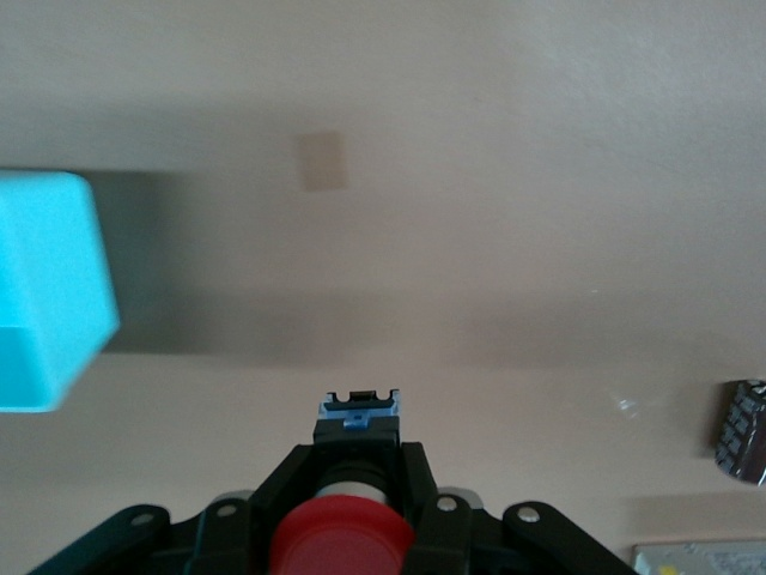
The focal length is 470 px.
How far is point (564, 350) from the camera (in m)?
0.290
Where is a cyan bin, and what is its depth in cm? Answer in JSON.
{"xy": [48, 288], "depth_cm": 21.2}
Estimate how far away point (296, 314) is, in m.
0.279
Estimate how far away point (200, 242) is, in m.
0.261
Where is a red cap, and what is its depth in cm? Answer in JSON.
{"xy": [346, 546], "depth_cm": 9.3}
